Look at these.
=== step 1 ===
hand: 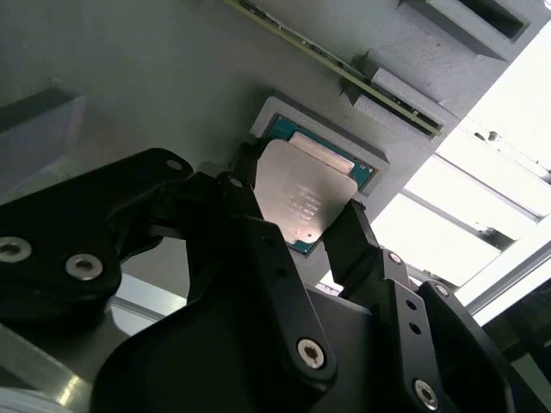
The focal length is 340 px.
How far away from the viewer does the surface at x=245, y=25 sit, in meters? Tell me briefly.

Estimated at 0.126 m.

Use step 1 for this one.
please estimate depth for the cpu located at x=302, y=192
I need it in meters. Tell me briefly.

Close to 0.143 m.

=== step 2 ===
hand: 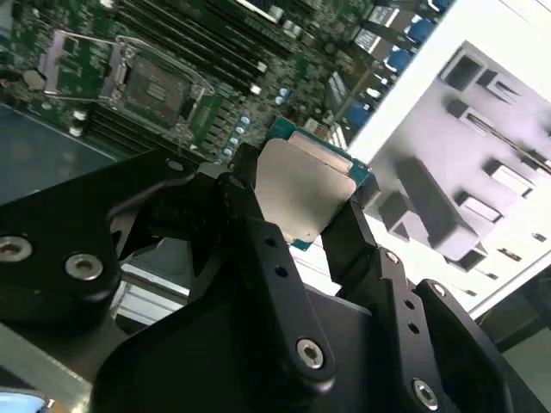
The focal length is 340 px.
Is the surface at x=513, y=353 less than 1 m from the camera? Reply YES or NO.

NO.

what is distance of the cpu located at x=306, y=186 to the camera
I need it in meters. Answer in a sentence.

The cpu located at x=306, y=186 sits about 0.143 m away.

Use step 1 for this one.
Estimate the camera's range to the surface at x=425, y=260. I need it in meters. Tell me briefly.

0.188 m from the camera.

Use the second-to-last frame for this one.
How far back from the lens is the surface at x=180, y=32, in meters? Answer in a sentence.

Its depth is about 0.129 m.

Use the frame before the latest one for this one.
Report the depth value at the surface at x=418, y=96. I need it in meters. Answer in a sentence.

I'd say 0.115 m.

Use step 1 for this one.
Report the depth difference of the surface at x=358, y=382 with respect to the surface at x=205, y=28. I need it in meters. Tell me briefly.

Estimated -0.059 m.

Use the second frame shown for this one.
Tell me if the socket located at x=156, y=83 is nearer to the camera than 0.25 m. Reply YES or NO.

NO.

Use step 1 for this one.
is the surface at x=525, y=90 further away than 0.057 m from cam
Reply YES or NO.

YES.

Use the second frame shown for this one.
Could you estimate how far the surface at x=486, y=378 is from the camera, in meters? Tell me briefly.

0.085 m, roughly.

